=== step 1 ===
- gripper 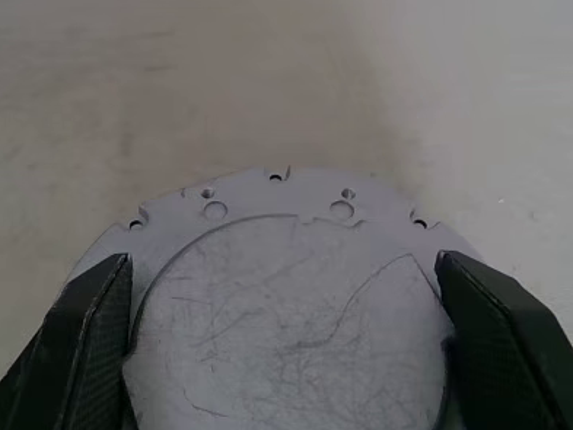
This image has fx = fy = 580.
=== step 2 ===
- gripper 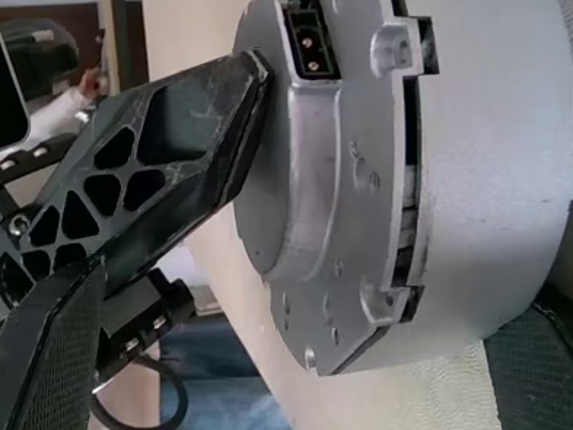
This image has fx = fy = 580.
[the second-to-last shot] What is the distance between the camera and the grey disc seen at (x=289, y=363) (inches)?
about 3.7 inches
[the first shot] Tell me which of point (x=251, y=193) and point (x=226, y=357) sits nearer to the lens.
point (x=226, y=357)
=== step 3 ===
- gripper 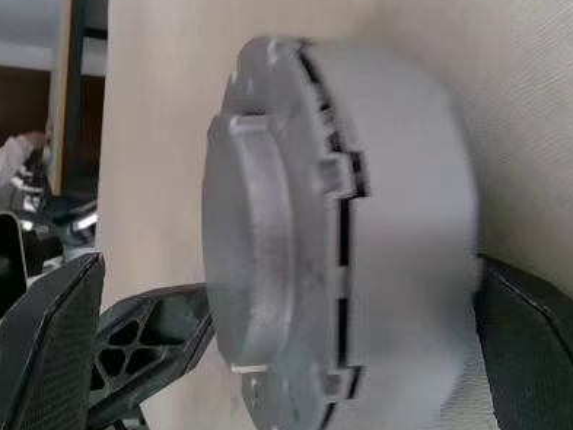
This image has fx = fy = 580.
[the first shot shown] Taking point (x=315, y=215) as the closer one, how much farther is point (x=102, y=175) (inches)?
about 2.1 inches
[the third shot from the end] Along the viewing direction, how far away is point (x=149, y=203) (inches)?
about 4.7 inches
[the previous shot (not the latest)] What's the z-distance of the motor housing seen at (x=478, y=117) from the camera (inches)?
about 2.9 inches
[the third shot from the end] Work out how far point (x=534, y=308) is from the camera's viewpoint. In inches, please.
about 3.3 inches
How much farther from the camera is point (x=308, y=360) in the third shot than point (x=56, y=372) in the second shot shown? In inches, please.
0.9 inches
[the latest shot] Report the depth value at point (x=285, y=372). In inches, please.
about 4.1 inches
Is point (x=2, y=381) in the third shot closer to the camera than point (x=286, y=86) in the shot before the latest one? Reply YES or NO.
YES
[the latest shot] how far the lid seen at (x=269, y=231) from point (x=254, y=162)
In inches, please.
about 0.5 inches
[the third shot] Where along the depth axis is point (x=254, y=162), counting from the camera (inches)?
about 3.9 inches
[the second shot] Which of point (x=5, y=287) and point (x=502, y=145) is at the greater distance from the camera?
point (x=5, y=287)
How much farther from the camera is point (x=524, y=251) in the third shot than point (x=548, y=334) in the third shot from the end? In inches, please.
1.0 inches
